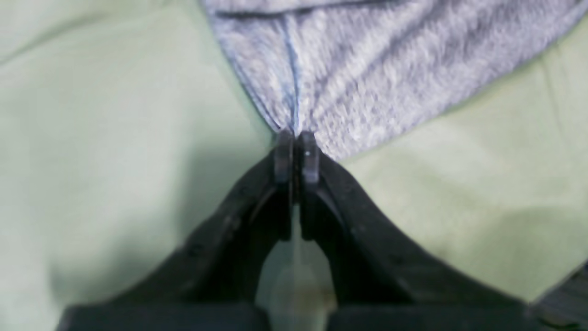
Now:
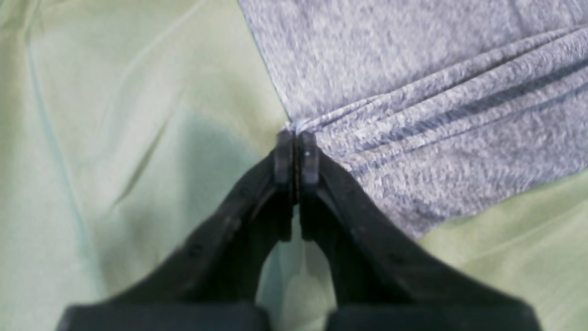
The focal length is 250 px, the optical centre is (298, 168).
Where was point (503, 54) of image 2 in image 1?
out of view
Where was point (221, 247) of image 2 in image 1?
on the gripper
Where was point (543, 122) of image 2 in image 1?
out of view
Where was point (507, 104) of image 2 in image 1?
out of view
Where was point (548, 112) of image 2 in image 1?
out of view
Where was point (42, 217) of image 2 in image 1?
out of view
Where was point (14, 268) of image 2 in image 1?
out of view
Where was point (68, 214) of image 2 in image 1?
out of view
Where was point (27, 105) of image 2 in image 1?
out of view
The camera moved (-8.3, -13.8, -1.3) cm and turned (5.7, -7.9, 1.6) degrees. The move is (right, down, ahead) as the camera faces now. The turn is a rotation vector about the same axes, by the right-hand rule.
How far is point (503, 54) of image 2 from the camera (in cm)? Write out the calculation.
Same point in image 1: out of view, so can't triangulate
Estimated depth: about 15.1 cm
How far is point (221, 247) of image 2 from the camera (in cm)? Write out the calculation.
Same point in image 1: it moves with the camera, so can't triangulate
Estimated depth: about 6.3 cm
